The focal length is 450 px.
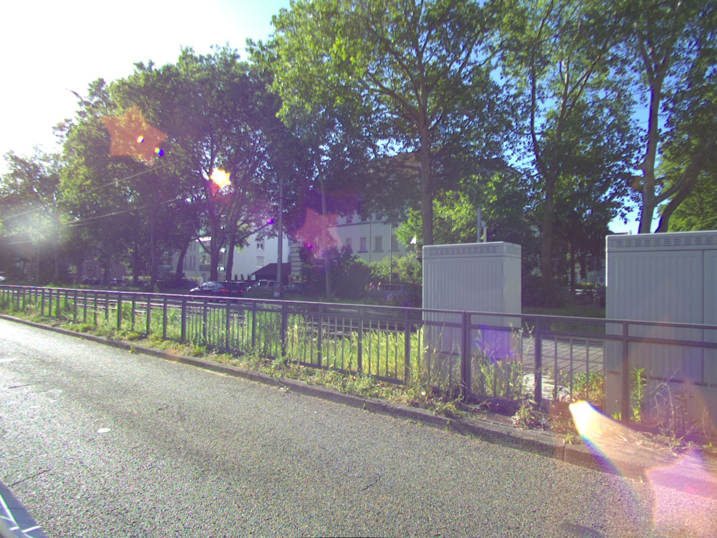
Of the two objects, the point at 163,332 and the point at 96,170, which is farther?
the point at 96,170

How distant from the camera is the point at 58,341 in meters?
9.81

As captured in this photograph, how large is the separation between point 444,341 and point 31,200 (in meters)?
66.3

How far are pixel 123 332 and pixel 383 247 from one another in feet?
138

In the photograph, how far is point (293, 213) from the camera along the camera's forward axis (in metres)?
37.0

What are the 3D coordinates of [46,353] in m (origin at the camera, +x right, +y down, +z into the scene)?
(-5.85, 1.54, 8.27)

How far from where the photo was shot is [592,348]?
9.63 meters

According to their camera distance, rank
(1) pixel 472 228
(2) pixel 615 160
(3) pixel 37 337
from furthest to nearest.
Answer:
(1) pixel 472 228, (2) pixel 615 160, (3) pixel 37 337

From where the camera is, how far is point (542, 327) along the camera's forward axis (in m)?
4.06

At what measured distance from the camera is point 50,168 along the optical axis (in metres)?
62.3

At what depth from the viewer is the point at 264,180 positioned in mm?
42619

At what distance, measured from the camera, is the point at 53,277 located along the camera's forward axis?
7038 cm

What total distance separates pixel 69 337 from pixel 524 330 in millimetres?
10364

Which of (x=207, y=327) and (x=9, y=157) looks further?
(x=9, y=157)

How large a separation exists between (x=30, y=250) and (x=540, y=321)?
9487cm

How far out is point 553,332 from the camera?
13.4 ft

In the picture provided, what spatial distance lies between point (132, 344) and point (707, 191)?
138ft

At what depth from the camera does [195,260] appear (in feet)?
250

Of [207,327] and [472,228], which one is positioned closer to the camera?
[207,327]

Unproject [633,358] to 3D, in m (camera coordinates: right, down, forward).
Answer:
(4.93, 1.56, 8.10)

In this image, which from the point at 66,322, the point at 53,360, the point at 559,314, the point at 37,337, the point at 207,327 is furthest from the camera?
the point at 66,322

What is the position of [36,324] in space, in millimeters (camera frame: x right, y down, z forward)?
(-9078, 1525, 12457)

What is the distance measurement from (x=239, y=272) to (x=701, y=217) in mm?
58376
